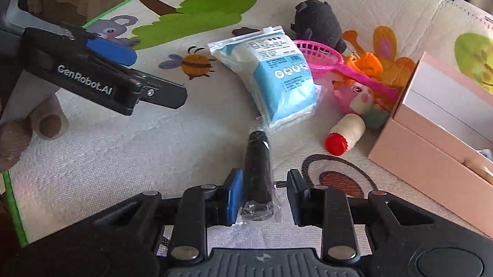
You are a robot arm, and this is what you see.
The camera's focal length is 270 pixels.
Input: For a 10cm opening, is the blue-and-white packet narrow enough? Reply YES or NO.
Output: YES.
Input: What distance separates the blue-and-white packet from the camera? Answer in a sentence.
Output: I'd say 24.5cm.
